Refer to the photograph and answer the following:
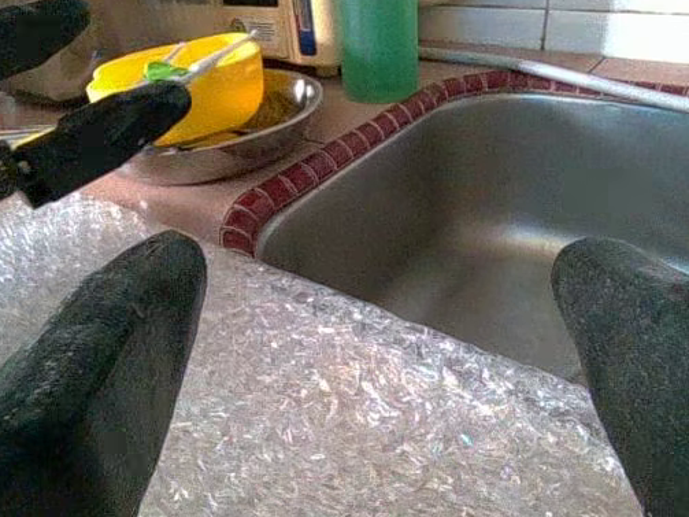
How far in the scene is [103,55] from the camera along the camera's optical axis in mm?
465

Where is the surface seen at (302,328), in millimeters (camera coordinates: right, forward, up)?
(-14, 183, -23)

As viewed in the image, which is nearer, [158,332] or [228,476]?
[158,332]

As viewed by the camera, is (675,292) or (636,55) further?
(636,55)

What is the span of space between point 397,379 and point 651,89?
1.220 feet

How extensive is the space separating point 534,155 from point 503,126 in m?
0.037

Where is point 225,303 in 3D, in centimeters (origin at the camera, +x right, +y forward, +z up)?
(-4.3, 19.8, -1.6)

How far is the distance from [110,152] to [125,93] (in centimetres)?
2.6

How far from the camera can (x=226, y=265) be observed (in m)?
0.218

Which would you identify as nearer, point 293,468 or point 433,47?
point 293,468

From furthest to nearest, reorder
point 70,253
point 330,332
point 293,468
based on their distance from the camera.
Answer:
point 70,253
point 330,332
point 293,468

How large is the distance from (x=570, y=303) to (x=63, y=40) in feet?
0.839

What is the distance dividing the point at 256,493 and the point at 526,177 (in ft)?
1.336

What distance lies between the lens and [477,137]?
0.466 meters

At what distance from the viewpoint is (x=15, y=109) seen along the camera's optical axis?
0.498m

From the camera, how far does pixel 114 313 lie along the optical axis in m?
0.071

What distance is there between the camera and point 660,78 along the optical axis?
427 mm

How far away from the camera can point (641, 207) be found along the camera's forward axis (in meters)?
0.439

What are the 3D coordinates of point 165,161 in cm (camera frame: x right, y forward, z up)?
(-10.2, 31.0, 5.5)

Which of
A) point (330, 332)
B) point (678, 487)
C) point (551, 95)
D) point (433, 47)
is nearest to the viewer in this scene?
point (678, 487)

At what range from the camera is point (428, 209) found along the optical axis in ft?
1.533

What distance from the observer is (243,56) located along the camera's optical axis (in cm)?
33.0

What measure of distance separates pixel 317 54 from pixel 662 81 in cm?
27.2
